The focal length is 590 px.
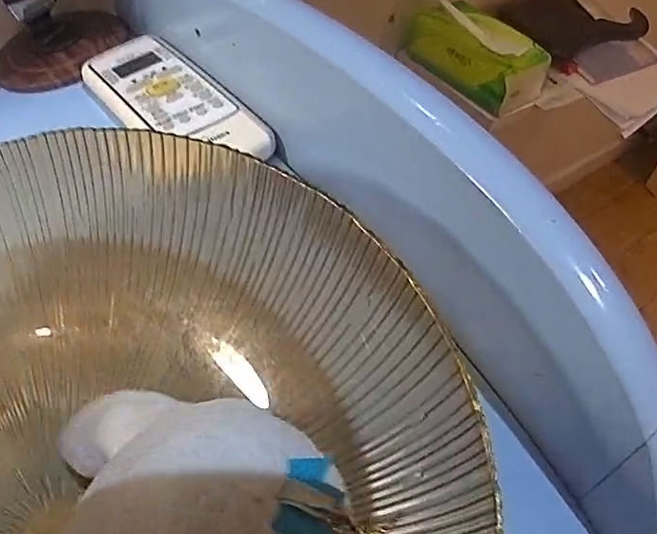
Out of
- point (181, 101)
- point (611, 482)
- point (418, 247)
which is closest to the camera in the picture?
point (611, 482)

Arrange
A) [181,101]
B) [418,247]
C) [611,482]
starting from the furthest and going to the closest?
[181,101] > [418,247] > [611,482]

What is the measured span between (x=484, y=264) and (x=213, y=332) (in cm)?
10.0

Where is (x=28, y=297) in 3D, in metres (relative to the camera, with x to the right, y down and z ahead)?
(-0.115, 0.008, 0.207)

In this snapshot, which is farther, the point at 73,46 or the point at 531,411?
the point at 73,46

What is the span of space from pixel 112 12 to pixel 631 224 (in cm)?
132.6

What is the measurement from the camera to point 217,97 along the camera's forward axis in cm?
29.6

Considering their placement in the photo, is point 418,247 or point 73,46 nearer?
point 418,247

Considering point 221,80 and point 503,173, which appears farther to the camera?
point 221,80

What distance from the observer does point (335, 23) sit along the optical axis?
0.772 ft

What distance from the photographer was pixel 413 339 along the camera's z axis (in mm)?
163

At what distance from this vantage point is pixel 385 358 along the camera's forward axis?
0.17 metres

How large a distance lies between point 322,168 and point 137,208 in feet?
0.31

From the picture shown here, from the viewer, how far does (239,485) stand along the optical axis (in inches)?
3.61

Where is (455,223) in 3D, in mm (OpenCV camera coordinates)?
(46, -17, 210)

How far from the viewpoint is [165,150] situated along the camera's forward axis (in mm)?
196

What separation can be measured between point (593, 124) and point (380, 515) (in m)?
1.30

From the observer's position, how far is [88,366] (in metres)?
0.20

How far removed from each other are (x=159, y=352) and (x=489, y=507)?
5.17 inches

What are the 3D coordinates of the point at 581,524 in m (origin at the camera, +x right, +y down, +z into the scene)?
(0.104, 0.092, 0.201)

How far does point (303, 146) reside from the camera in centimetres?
27.2

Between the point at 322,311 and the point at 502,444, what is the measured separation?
0.305 feet

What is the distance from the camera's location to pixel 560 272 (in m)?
0.18
